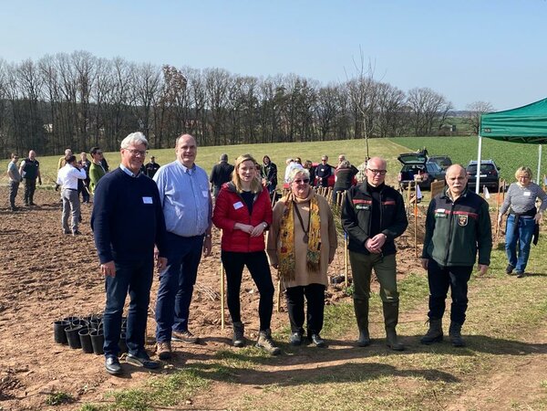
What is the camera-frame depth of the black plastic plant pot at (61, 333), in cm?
485.5
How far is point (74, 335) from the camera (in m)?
4.719
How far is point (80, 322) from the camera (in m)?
4.949
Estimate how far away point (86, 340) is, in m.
4.600
